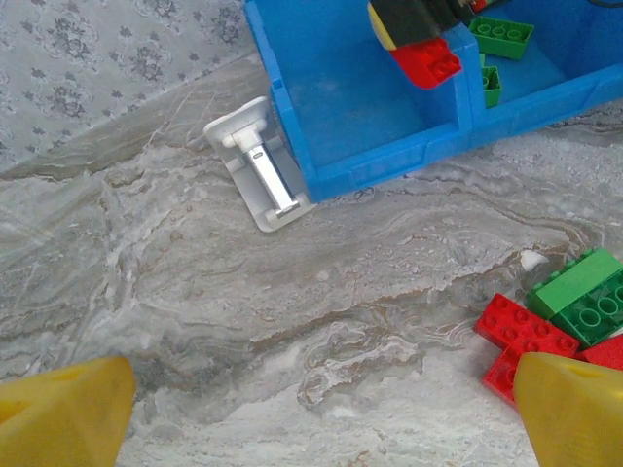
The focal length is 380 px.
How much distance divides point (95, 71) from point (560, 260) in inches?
22.03

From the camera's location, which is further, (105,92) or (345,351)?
(105,92)

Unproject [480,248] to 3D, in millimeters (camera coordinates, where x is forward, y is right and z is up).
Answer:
(334, 144, -13)

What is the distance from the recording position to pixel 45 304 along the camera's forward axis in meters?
0.40

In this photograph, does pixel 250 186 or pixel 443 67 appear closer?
pixel 443 67

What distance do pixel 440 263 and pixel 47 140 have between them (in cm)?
54.1

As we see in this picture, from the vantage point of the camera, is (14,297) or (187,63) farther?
(187,63)

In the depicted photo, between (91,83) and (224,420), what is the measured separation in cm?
44.7

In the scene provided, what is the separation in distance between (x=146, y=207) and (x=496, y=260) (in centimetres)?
36.7

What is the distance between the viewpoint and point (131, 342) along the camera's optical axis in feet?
1.18

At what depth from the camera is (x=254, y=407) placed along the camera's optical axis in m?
0.31

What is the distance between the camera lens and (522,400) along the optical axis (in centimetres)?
9.0

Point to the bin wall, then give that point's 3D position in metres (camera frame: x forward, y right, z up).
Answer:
(389, 161), at (0.344, 0.066, 0.066)

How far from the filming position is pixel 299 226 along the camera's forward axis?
38.0 cm

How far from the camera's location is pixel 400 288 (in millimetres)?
332

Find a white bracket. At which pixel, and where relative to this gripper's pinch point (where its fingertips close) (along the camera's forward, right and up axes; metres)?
(261, 165), offset (0.259, -0.052, 0.098)

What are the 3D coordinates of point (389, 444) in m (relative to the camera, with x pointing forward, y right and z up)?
(0.281, 0.054, -0.156)

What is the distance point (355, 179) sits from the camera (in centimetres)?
35.0

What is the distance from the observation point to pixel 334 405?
300 millimetres
